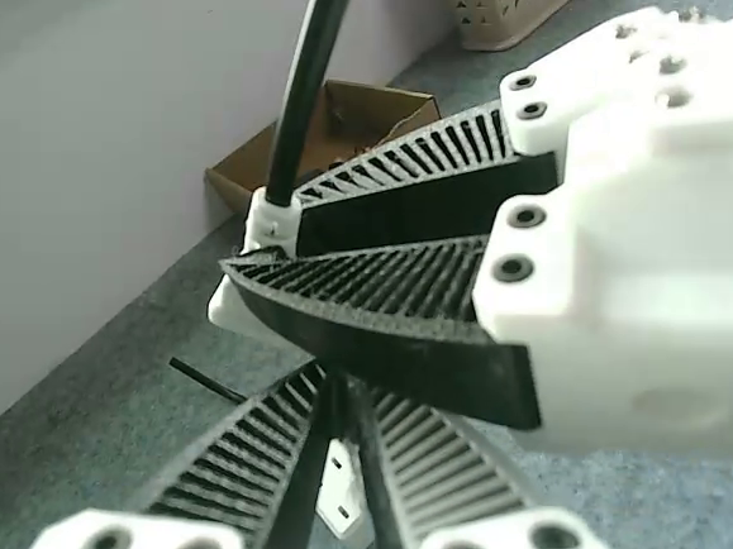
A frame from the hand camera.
> is the socket @ <339, 496> further away than 0.1 m from cam
yes
> What's the z-distance of the spot at <633, 409> from the camera?
0.074 m
> Estimate the distance from the camera to the spot at <496, 480>.
0.079 m
> How much further from the lens than the spot at <710, 447> is the spot at <394, 424>?
0.020 m
> Estimate how far from the lens the spot at <338, 144> is.
0.541 m
> What margin of depth does the spot at <63, 120> have over the spot at <167, 497>?
0.336 m
> Could you tell me how far apart the spot at <338, 144> and the socket @ <339, 496> really are?
0.361 m
> Not the pixel distance, the real one: how far is the spot at <496, 480> from the spot at <63, 120>?
0.437 m
